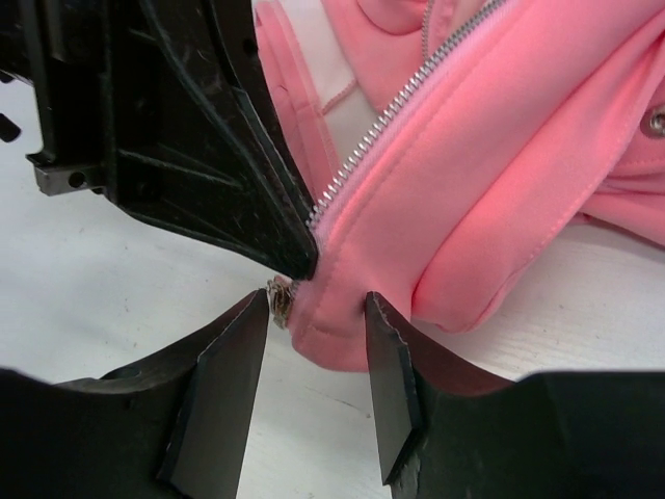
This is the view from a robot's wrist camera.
- What is the distance between the zipper teeth at pixel [393, 114] and the jacket at pixel [488, 156], measured point to point?
- Just about 3.9 cm.
- please estimate depth for the surface at [484, 375]
- It's roughly 7.5 cm from the lens.
- Please determine how far apart the surface at [484, 375] and the surface at [43, 78] are.
- They're about 15.6 cm apart.
- The jacket at pixel [488, 156] is how far from the camera?
- Somewhere near 14.4 cm.
- Which is closer: the zipper teeth at pixel [393, 114], the surface at [318, 376]?
- It's the zipper teeth at pixel [393, 114].
- Find the distance between the surface at [260, 252] and the camera.
- I'd estimate 14.2 cm.
- Please tell me the depth of the surface at [511, 47] as seen from the camera.
- The surface at [511, 47] sits about 12.9 cm away.
- How much distance separates the camera from the surface at [83, 364]?
- 31.1 cm from the camera.
